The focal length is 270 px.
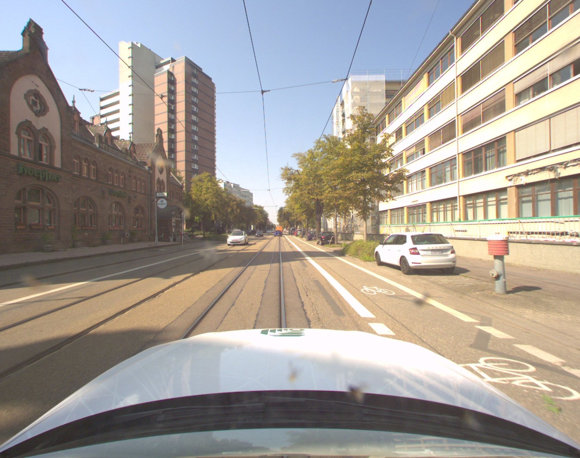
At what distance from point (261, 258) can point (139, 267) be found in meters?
5.80

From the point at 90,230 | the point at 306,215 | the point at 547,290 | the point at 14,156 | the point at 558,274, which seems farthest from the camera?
the point at 306,215

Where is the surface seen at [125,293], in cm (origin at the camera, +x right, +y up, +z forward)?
(-414, -159, 659)

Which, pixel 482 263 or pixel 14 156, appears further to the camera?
pixel 14 156

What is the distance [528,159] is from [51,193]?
108 feet

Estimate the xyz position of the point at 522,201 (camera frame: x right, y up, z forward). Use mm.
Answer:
(17588, 2106, 21291)

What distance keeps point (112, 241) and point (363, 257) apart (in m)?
21.8

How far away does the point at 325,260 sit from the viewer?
13673 millimetres

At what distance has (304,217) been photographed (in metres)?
49.3

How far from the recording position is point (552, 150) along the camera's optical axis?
18.6 m

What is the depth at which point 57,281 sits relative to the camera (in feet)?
28.0

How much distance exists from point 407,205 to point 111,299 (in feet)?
127

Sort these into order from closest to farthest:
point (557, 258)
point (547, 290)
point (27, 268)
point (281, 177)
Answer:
point (547, 290), point (557, 258), point (27, 268), point (281, 177)

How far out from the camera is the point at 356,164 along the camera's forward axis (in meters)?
15.1

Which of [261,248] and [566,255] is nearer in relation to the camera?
[566,255]

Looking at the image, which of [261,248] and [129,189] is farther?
[129,189]

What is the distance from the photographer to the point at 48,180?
16.3 meters

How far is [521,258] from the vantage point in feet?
34.2

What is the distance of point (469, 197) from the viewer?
1058 inches

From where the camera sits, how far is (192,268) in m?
10.9

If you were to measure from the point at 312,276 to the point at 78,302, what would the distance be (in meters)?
6.21

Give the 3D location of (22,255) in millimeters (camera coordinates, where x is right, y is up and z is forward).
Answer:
(-14297, -1391, 13731)

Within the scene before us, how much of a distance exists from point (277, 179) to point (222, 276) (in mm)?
25309
